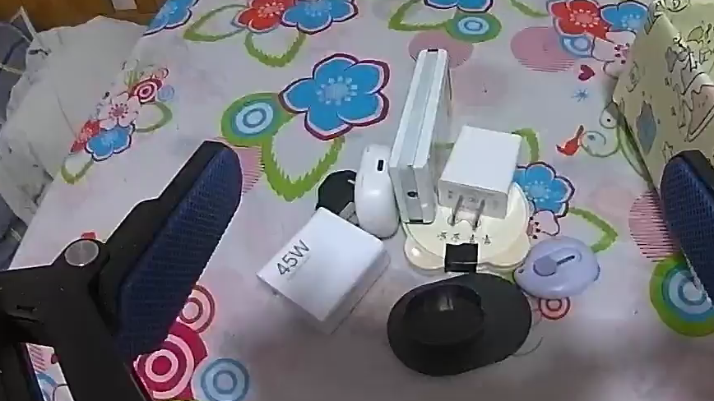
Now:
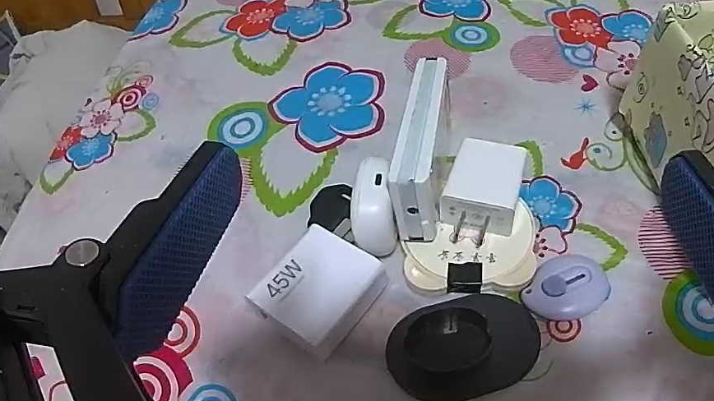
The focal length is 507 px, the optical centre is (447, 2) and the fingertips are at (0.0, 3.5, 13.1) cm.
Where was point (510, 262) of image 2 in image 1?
[504, 243]
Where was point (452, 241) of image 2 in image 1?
[450, 223]
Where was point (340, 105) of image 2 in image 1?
[346, 94]
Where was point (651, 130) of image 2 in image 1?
[642, 118]
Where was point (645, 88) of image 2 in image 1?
[636, 78]
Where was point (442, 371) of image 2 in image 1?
[437, 345]
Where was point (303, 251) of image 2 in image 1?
[310, 232]
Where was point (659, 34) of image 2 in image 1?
[648, 27]
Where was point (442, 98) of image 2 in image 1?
[442, 87]
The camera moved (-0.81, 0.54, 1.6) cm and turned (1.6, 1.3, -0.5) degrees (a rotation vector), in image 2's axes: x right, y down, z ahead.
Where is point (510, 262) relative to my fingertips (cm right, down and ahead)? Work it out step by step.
In image 1: (504, 243)
Lens distortion: too large to triangulate
Depth: about 23.3 cm
Right of the camera: about 3.2 cm
Down from the camera: about 13.3 cm
Offset = (right, down, depth) - fingertips = (3.2, 13.3, 23.3) - (0.0, 3.5, 13.1) = (3.2, 9.8, 10.2) cm
Between the fingers? no
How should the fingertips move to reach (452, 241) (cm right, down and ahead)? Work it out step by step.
In image 1: (450, 223)
Lens distortion: large, but it has little effect on this depth
Corrected for the turn = (450, 223) rotated by (-1.6, -1.3, 0.5) degrees = (436, 240)
Shift in x = 436 - 452 = -16 px
Pixels from centre = 436 - 447 = -11 px
Depth = (focal length * move right - pixels from centre * move ahead) / shift = (507 * (-0.81) - (-11) * 1.6) / (-16) = (-410.67 - (-17.6)) / (-16) = -393.07 / (-16) = 24.6 cm
Right of the camera: about 0.2 cm
Down from the camera: about 12.6 cm
Offset = (right, down, depth) - fingertips = (0.2, 12.6, 24.6) - (0.0, 3.5, 13.1) = (0.2, 9.1, 11.5) cm
Between the fingers? no
